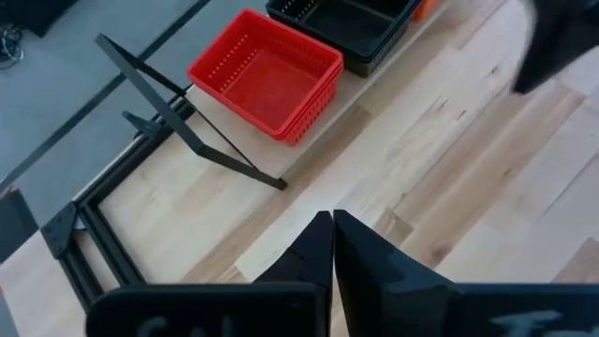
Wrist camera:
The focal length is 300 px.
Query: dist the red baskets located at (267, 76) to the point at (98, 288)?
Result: 37.1 cm.
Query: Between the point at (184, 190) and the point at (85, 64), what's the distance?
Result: 202.2 cm.
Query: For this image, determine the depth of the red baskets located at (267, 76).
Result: 40.9 cm.
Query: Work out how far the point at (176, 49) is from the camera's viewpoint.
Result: 176.3 cm.
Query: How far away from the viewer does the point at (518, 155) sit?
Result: 35.8 cm.
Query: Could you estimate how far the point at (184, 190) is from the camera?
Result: 44.2 cm.
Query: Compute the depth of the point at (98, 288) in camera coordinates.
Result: 41.1 cm.
